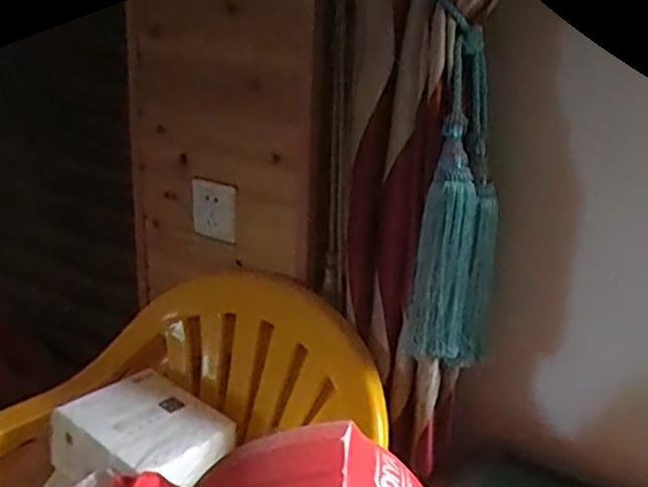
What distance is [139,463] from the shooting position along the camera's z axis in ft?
2.722

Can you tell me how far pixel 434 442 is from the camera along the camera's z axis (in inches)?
33.28

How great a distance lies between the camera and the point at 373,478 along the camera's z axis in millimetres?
502

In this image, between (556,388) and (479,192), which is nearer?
(479,192)

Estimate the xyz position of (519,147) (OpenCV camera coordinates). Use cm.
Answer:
(22.1, -10.9, 78.3)

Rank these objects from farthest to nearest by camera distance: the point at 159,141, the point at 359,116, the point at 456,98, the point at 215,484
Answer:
the point at 159,141 > the point at 359,116 > the point at 456,98 > the point at 215,484

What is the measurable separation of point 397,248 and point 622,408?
38.1cm

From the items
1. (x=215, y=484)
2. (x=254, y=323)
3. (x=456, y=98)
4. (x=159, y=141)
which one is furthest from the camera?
(x=254, y=323)

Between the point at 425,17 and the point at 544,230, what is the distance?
0.310m

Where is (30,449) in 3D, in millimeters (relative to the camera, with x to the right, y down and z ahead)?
(-412, 289, 974)

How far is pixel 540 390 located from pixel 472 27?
1.576ft

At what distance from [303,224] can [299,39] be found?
227mm

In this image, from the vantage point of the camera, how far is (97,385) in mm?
983

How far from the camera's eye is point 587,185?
2.597 feet

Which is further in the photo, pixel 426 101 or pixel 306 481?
pixel 426 101

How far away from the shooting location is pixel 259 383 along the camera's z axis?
891mm

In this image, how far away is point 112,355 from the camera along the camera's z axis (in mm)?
983

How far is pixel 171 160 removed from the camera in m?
0.857

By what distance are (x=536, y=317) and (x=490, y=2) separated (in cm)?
40.7

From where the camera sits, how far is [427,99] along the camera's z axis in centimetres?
68.8

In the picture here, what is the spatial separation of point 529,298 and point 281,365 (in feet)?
1.073

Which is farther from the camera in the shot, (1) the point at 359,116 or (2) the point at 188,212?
(2) the point at 188,212

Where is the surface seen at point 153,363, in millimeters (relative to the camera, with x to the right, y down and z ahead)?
(-253, 179, 1029)
